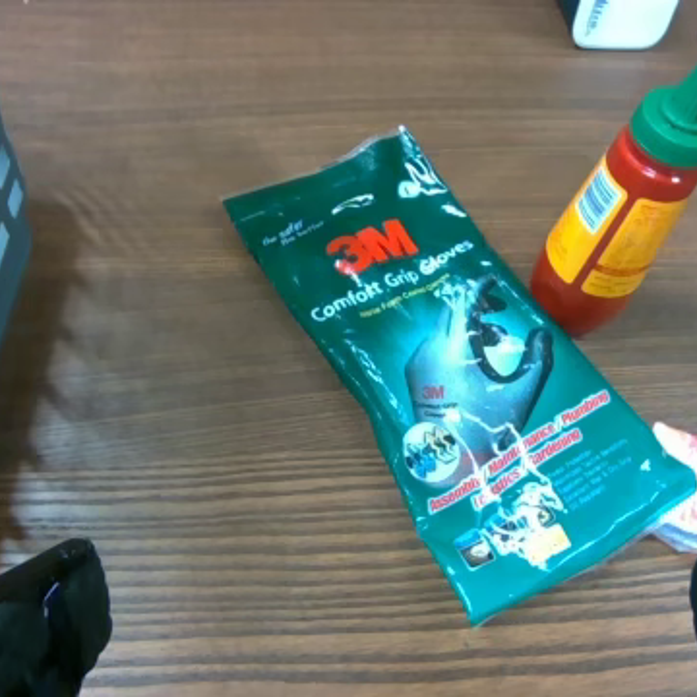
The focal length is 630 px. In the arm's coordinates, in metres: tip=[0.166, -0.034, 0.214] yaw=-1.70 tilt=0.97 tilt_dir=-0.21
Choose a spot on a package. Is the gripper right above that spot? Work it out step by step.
Package: at (535, 473)
Going straight down, the gripper lands at: (349, 658)
Gap right in the picture ≈ 0.088 m
Gap up in the picture ≈ 0.085 m
Picture right, in the arm's axes = (cos(yaw), sin(yaw)) = (cos(-1.70), sin(-1.70)) = (-0.129, -0.992)
Picture up, in the arm's axes = (-sin(yaw), cos(yaw)) = (0.992, -0.129)
Move = gap right · picture right + gap up · picture up = 0.088 · (-0.129, -0.992) + 0.085 · (0.992, -0.129) = (0.073, -0.098) m
Target = tip + move = (0.166, -0.034) + (0.073, -0.098) = (0.239, -0.132) m
Length of the move = √(0.073² + (-0.098)²) = 0.122 m
Lined up (within 0.02 m)? 0.122 ≥ 0.02, so no
